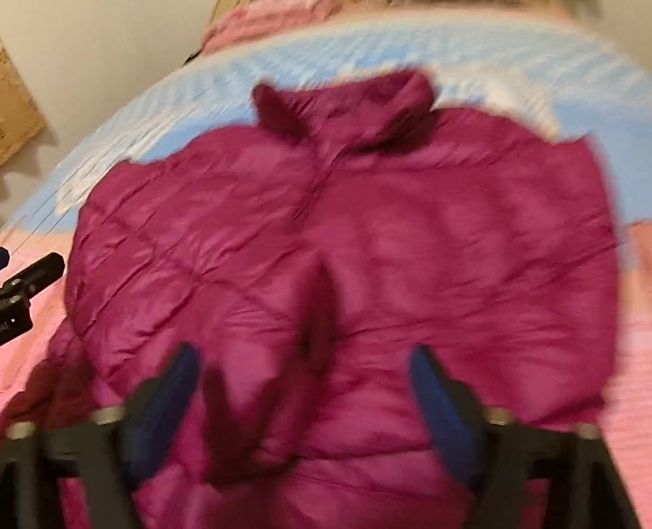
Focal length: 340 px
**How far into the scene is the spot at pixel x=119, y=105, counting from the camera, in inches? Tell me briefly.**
Somewhere near 62.4in.

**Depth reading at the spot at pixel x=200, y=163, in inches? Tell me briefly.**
Around 12.0in.

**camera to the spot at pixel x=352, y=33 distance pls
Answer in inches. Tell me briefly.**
Roughly 27.8in from the viewpoint.

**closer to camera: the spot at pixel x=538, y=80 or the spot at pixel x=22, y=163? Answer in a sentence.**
The nearer one is the spot at pixel x=538, y=80.

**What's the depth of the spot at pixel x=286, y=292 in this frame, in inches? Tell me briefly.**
6.2in from the camera.

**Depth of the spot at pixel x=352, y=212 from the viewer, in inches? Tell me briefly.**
Approximately 8.6in.

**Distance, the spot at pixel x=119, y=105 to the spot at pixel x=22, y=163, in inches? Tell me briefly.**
Somewhere around 28.8in.

